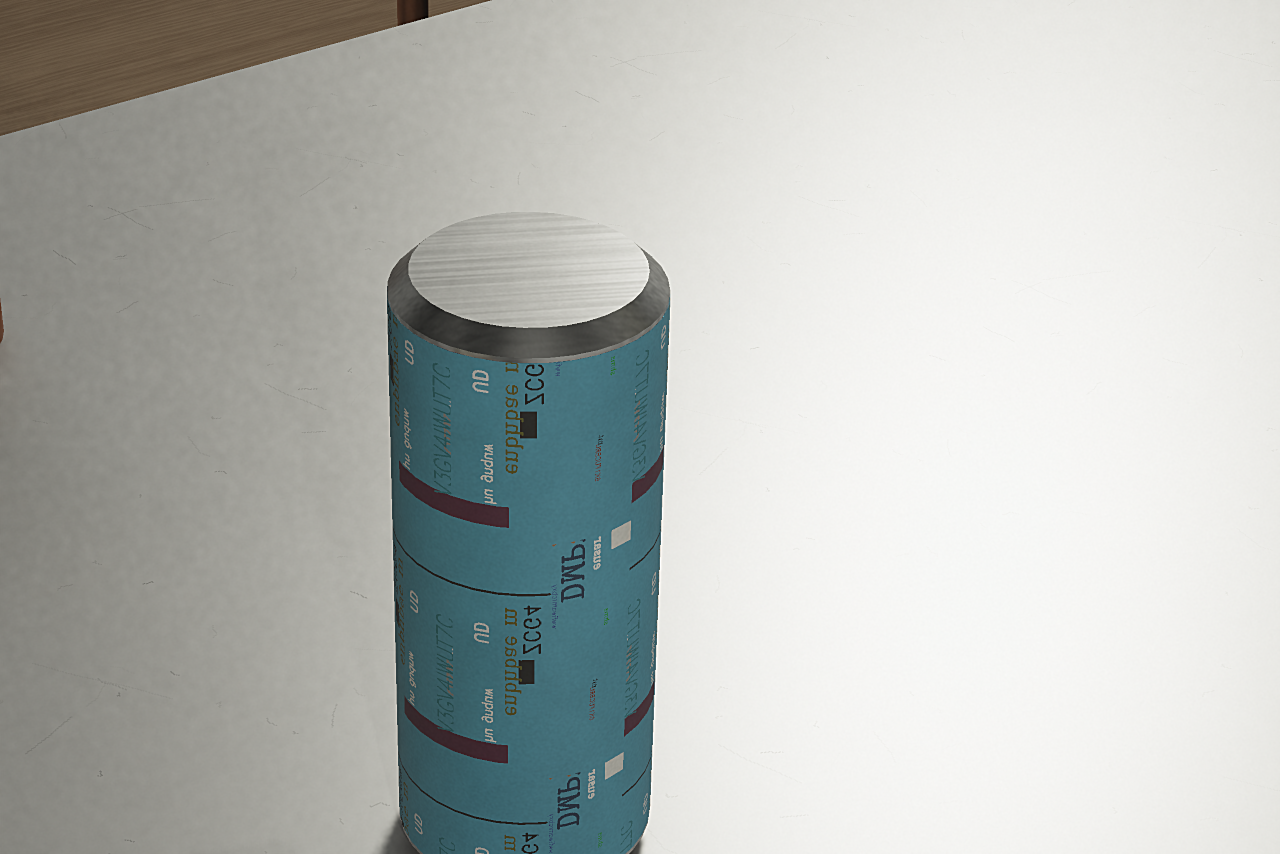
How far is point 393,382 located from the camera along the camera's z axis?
0.503 metres

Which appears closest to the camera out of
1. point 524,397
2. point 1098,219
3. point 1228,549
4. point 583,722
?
point 524,397

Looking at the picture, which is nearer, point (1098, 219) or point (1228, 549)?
point (1228, 549)

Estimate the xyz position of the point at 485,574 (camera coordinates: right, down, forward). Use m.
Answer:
(-0.029, 0.028, 0.506)

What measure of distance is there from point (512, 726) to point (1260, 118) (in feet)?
1.479

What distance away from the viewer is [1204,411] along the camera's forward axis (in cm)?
72.1

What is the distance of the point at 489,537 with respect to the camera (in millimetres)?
501

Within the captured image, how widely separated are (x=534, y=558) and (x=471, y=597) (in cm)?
1.6

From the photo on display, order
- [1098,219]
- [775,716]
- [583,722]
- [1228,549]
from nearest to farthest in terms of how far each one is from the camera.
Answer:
1. [583,722]
2. [775,716]
3. [1228,549]
4. [1098,219]

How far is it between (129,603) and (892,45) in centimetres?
39.3

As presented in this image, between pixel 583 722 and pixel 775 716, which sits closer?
pixel 583 722

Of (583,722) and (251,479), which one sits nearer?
(583,722)

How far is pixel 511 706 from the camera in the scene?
20.53 inches

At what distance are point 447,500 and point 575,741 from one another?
0.060 m

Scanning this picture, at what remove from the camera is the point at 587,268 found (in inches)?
19.70

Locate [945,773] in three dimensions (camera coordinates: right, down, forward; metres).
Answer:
(0.067, 0.076, 0.589)

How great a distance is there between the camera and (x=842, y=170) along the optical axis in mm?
838

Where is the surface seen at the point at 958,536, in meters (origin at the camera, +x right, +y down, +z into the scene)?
(0.079, 0.027, 0.667)

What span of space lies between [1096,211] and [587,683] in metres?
0.352

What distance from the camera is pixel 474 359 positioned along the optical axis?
482mm

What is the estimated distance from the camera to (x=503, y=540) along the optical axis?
501 mm

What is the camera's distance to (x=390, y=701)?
0.605 m

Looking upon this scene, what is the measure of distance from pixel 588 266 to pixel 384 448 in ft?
0.669
